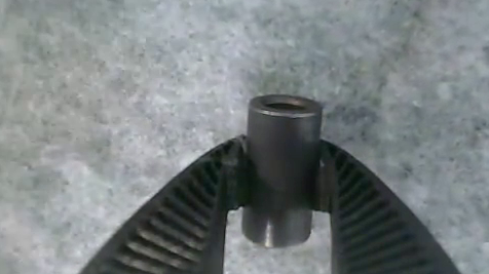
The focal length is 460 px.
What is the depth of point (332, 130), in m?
0.132
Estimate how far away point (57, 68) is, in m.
0.132
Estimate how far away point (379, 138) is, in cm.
13.2
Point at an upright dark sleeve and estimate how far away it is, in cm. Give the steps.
Position in the image: (280, 128)
Endpoints: (279, 247), (285, 94)
Apparent size = sqrt((285 - 279)^2 + (247 - 94)^2) = 153 px
True size: about 3.9 cm
Depth = focal length * true size / apparent size = 460 * 3.9 / 153 = 11.7 cm
